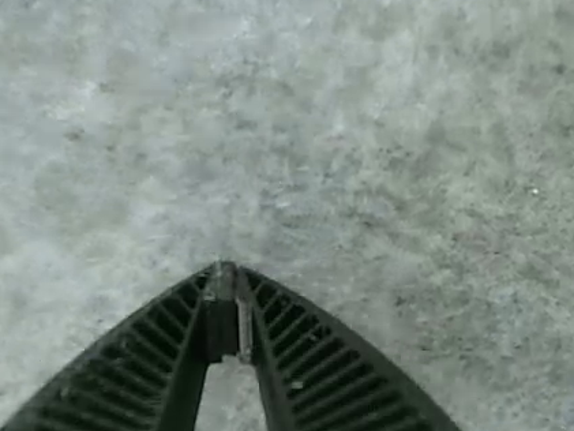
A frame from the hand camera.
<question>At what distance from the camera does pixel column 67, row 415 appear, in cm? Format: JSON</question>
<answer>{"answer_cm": 8.7}</answer>
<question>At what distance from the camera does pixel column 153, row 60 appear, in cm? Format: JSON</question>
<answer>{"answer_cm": 11.4}</answer>
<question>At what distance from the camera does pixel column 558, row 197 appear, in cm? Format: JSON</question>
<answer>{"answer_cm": 12.5}</answer>
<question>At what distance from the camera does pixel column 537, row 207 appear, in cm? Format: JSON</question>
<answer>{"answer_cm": 12.5}</answer>
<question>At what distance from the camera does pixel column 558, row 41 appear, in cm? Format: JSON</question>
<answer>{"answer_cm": 11.7}</answer>
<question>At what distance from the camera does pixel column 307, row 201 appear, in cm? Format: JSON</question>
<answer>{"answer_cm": 12.2}</answer>
